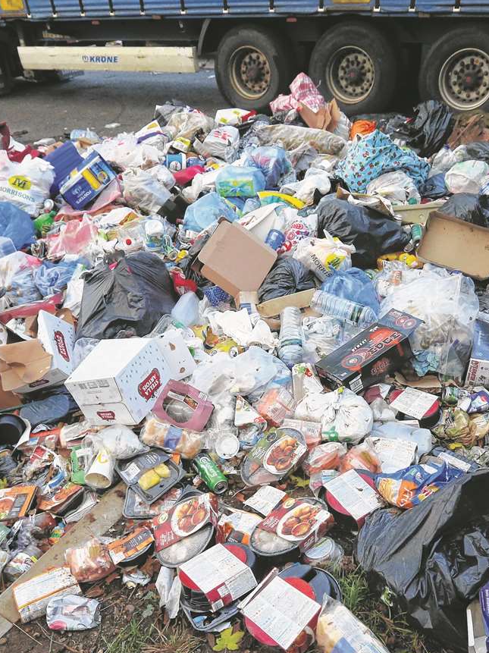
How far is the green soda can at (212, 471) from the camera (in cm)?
261.1
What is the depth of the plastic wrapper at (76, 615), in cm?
217.0
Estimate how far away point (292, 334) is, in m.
3.100
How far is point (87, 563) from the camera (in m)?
2.322
